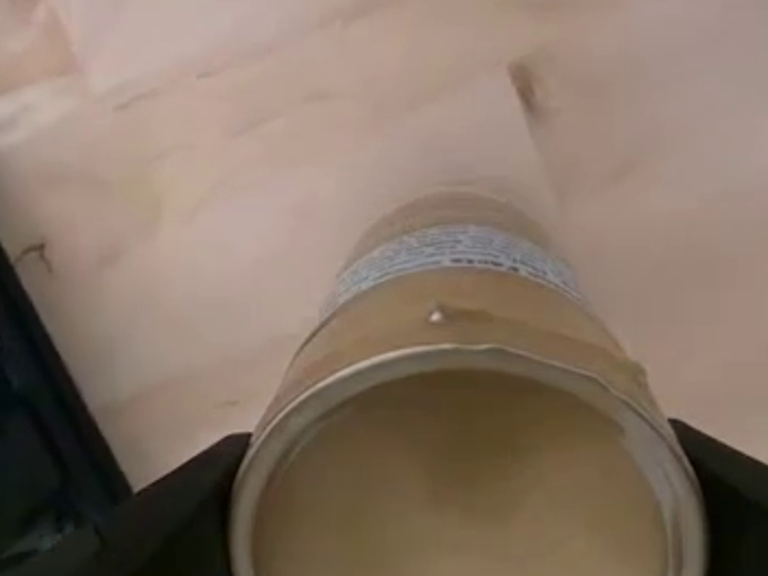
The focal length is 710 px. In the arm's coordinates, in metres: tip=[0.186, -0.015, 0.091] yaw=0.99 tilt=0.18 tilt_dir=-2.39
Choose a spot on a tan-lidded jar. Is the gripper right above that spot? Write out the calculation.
Tan-lidded jar: pixel (470, 522)
Spot straight below the gripper: (442, 463)
Offset right in the picture ~ 0.005 m
Offset up in the picture ~ 0.003 m
Picture right, in the arm's axes = (cos(yaw), sin(yaw)) = (cos(0.99), sin(0.99)) = (0.549, 0.836)
Picture up, in the arm's axes = (-sin(yaw), cos(yaw)) = (-0.836, 0.549)
Move = offset right * picture right + offset up * picture up = 0.005 * (0.549, 0.836) + 0.003 * (-0.836, 0.549) = (0.000, 0.006) m
Goal = tip + move = (0.186, -0.015) + (0.000, 0.006) = (0.186, -0.009) m
Distance to move = sqrt(0.000**2 + 0.006**2) = 0.006 m
Lined up (within 0.02 m)? 0.006 < 0.02, so yes
